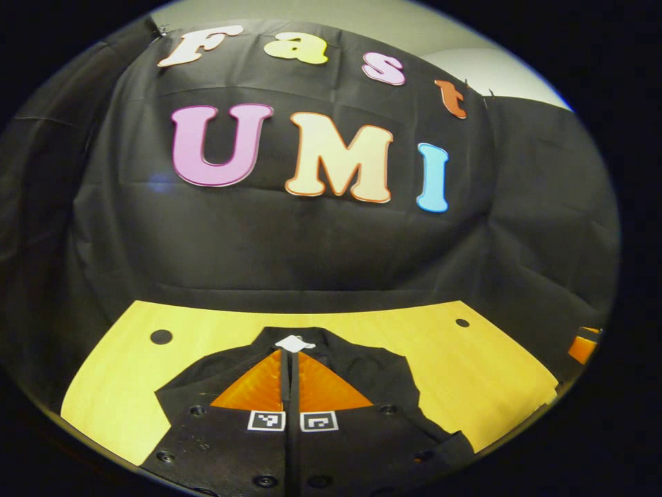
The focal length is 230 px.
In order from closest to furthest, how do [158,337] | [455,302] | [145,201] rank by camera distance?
[158,337]
[145,201]
[455,302]

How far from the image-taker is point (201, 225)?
21.20 inches

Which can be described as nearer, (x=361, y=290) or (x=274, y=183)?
(x=274, y=183)

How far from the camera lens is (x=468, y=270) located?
70.4cm

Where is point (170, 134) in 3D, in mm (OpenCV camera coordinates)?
(-453, -394, 433)

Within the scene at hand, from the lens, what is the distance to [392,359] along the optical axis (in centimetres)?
38.2

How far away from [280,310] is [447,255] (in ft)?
2.09

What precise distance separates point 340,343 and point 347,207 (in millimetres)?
421

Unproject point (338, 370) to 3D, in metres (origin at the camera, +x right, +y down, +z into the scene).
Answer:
(0.023, 0.241, 0.330)

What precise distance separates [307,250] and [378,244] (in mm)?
229

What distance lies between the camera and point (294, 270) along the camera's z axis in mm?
666

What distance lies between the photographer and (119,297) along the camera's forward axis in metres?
0.49

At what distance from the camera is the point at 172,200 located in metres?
0.49

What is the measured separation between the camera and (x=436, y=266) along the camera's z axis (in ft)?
2.42

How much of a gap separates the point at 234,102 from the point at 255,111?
8.1 cm

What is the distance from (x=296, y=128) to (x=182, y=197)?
397mm

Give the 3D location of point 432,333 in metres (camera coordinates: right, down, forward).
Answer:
(0.280, 0.250, 0.500)

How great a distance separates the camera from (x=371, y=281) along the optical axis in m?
0.75

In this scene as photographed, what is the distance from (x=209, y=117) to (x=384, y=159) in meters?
0.55

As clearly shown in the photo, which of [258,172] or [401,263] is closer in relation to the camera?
[258,172]

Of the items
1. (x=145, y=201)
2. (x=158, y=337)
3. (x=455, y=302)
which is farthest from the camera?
(x=455, y=302)

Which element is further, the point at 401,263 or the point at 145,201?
the point at 401,263

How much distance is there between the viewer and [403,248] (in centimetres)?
71.3
